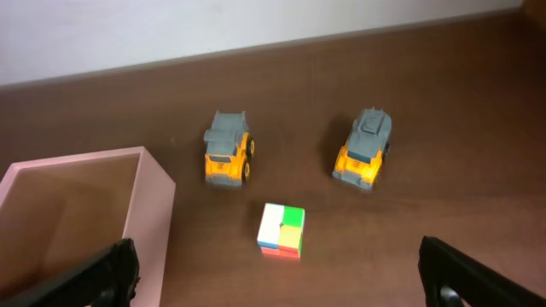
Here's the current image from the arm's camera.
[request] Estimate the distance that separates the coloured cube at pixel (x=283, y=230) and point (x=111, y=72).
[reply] 56.3 cm
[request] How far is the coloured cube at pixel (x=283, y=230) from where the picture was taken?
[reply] 32.9 cm
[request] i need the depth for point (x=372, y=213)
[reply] 37.9 cm
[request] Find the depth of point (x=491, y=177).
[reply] 38.9 cm
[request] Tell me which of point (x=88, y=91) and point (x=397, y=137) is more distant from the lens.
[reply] Point (x=88, y=91)
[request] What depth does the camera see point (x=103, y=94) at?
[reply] 59.2 cm
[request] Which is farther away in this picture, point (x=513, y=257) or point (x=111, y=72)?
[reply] Point (x=111, y=72)
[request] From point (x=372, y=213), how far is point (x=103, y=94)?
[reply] 58.2 cm
